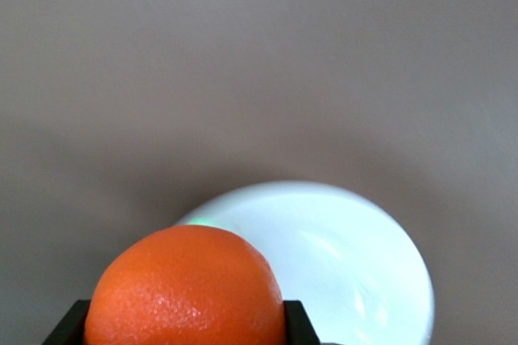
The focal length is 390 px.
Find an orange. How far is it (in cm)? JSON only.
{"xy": [184, 323], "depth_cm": 11.6}
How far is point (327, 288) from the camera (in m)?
0.31
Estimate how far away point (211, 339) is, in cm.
11.5
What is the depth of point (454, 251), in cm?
31.8
